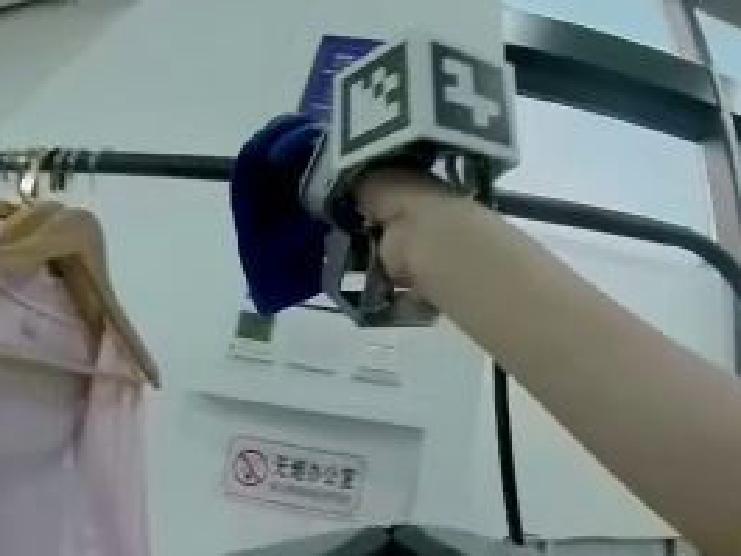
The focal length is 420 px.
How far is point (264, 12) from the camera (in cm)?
91.7
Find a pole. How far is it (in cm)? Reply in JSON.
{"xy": [144, 169], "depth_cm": 36.9}
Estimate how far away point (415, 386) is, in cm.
72.6
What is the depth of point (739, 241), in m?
1.143
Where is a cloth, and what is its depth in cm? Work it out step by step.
Location: (275, 216)
Opposite edges: (274, 119), (284, 309)
Span in the image = √((284 − 274)² + (309 − 119)²) = 190 px
True span ≈ 14.3 cm
Distance from the camera = focal length × true span ÷ span in the image = 420 × 14.3 ÷ 190 = 31.6 cm
